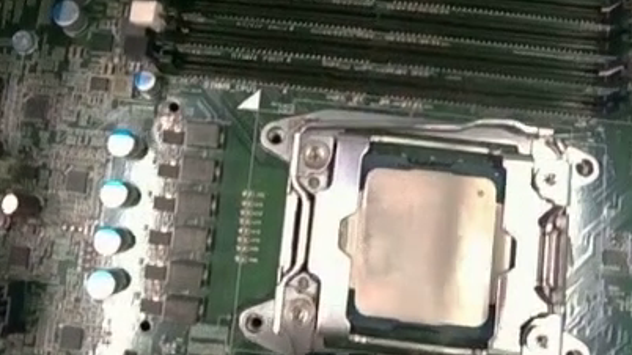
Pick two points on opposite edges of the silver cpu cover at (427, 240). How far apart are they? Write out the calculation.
True size ≈ 8.3 cm
Endpoints: (283, 233), (569, 247)
Apparent size = sqrt((569 - 283)^2 + (247 - 233)^2) = 286 px
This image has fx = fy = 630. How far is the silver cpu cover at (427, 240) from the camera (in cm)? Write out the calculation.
Depth = focal length * true size / apparent size = 630 * 8.3 / 286 = 18.3 cm
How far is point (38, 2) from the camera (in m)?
0.197
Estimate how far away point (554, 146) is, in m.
0.186
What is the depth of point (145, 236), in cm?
18.7
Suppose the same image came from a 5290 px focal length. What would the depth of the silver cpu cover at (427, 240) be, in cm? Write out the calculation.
Depth = focal length * true size / apparent size = 5290 * 8.3 / 286 = 153.5 cm
